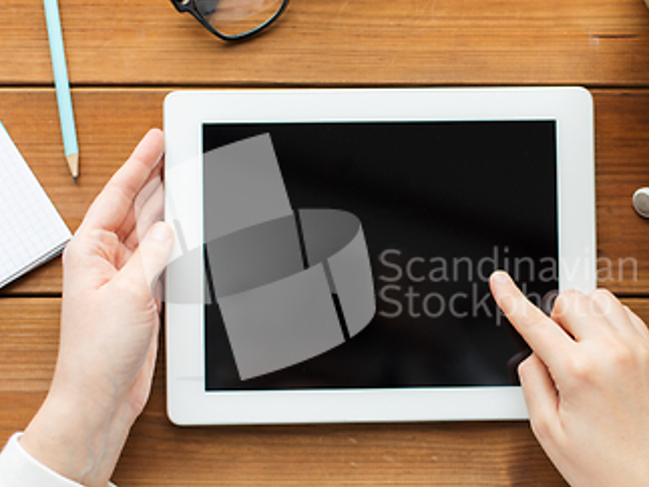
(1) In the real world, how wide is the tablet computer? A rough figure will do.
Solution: 24cm.
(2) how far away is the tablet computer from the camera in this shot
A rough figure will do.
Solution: 40cm.
